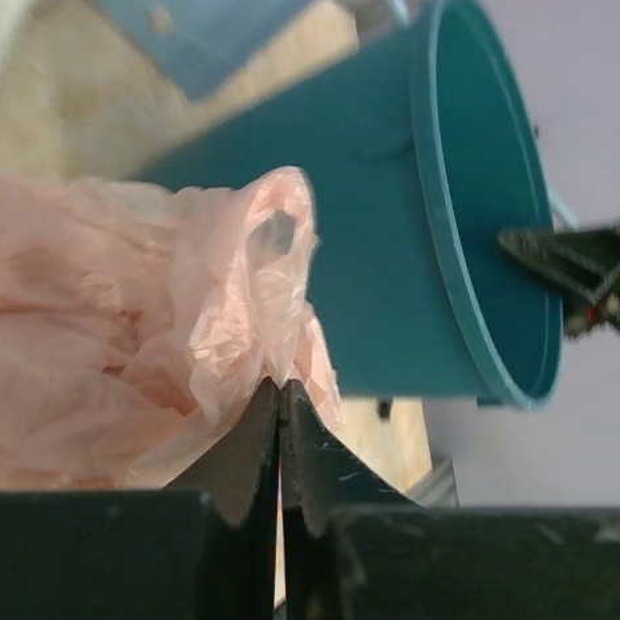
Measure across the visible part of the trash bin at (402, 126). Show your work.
Physical size: about 19.9 cm
Edge pixels: (304, 81), (488, 403)
Size in pixels = sqrt((488 - 304)^2 + (403 - 81)^2) = 371 px
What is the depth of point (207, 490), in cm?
7.9
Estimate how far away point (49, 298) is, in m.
0.154
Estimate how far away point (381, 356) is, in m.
0.304
